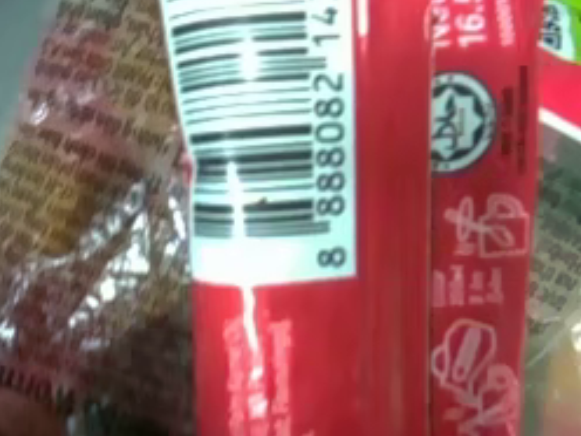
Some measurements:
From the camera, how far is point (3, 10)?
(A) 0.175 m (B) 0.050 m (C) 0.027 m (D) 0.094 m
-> (D)
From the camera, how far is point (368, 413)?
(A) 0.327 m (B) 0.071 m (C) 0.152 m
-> (B)
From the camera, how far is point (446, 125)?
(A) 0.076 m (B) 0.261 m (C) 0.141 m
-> (A)
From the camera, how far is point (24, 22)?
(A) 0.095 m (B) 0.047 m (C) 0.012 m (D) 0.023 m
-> (A)
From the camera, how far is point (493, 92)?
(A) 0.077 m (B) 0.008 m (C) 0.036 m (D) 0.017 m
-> (A)
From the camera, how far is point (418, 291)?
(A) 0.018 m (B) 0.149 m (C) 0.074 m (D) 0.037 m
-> (C)
